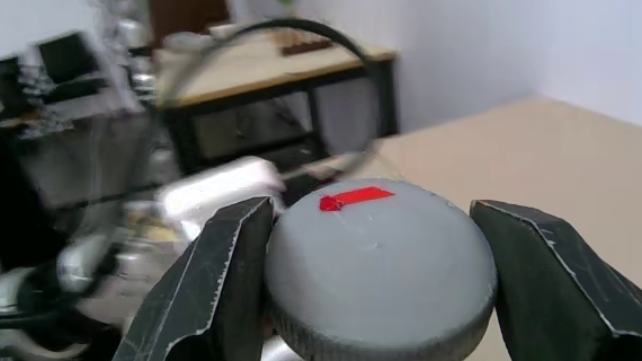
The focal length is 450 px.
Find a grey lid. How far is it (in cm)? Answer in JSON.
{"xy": [383, 284], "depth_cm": 8.0}
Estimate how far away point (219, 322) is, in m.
0.062
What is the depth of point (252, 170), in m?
0.161
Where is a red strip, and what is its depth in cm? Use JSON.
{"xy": [330, 203], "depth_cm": 9.9}
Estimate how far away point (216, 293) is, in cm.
6.3
